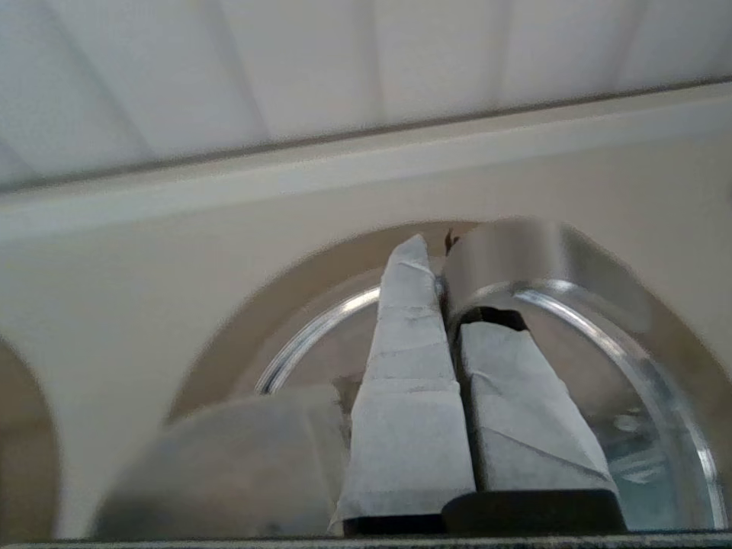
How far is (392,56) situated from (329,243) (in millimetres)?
123

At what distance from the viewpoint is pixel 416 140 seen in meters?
0.333

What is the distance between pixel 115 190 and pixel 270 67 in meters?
0.132

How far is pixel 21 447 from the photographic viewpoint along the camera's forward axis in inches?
11.15

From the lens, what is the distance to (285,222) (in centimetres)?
34.0

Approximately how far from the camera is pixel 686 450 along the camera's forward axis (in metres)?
0.239

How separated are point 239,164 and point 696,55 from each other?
31.6cm

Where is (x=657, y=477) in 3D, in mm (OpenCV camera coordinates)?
(148, 103, 236)

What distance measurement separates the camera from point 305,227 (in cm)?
33.6

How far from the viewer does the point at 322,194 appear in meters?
0.348

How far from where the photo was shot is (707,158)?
32.3 centimetres

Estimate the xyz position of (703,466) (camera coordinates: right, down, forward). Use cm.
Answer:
(17.1, 9.7, 23.4)

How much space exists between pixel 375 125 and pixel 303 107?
5.0 centimetres

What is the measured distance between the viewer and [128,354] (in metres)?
0.302

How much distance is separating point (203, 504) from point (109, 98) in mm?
236

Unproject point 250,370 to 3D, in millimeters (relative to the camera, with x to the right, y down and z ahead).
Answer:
(-64, 54, 280)

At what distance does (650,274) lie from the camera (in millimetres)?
288
